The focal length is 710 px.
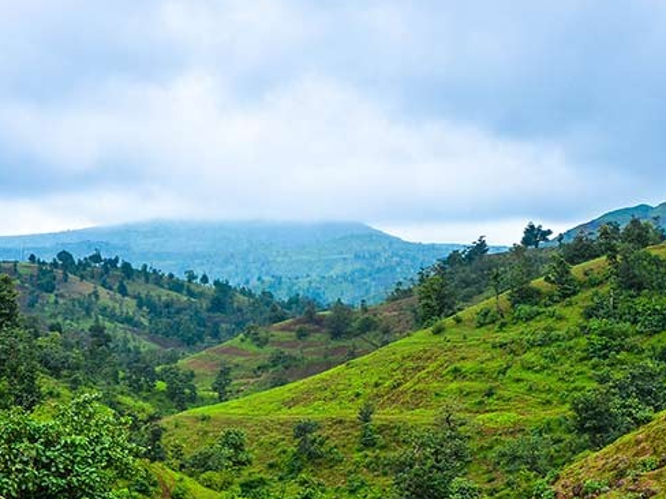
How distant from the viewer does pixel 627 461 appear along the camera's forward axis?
47.8 metres

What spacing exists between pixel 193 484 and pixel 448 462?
2740 centimetres

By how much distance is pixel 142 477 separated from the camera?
169ft

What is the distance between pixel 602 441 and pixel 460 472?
1576cm

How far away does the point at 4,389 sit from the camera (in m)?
70.0

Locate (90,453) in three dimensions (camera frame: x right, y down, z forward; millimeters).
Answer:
(-8083, 6799, 22639)

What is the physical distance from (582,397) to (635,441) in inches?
888

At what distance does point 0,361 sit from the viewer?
236 feet

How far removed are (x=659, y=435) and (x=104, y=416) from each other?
124 ft

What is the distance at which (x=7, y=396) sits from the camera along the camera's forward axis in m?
69.2

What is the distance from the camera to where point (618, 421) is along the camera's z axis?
6664 cm

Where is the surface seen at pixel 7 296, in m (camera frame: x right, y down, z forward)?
(-34.80, 5.08, 73.65)

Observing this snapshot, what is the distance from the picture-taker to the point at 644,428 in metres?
51.9

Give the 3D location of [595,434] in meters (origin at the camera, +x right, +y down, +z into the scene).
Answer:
(25.14, 17.96, 68.76)

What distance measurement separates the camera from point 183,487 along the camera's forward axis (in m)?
58.1

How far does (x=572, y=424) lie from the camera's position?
2861 inches
